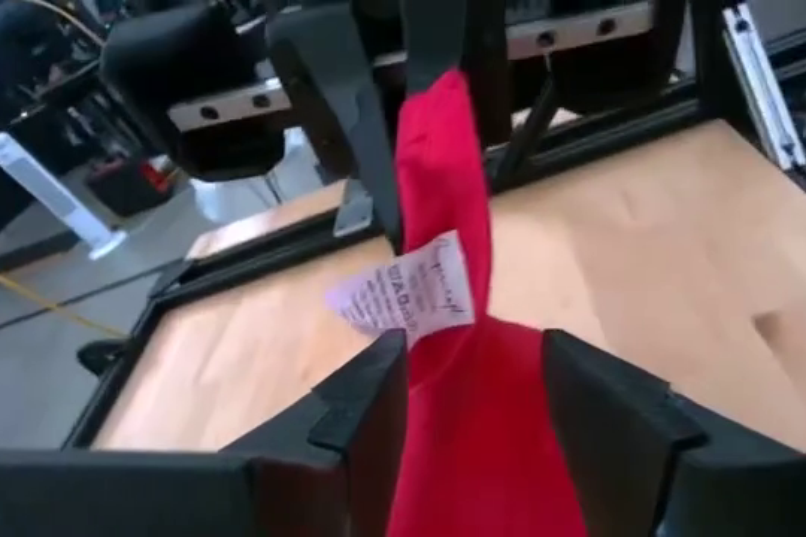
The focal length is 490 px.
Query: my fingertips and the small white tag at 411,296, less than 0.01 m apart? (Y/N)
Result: N
